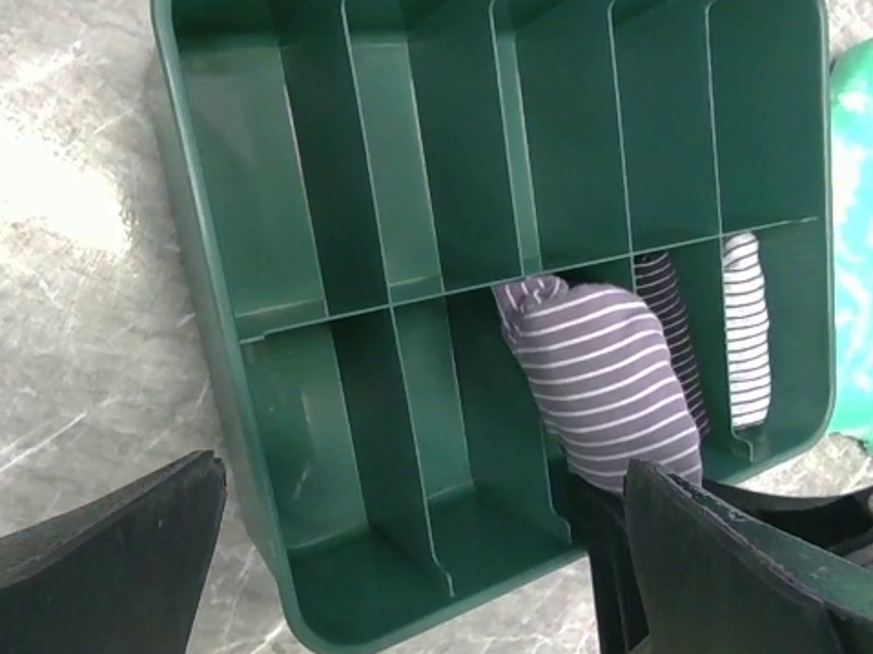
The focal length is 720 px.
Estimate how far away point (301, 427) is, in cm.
31.8
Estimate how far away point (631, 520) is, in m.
0.145
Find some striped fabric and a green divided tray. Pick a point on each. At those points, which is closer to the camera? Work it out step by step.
Striped fabric: pixel (589, 347), depth ≈ 25.9 cm
Green divided tray: pixel (403, 128), depth ≈ 32.3 cm
Compare the depths: 25.9 < 32.3
Closer to the camera: striped fabric
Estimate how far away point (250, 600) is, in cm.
31.7
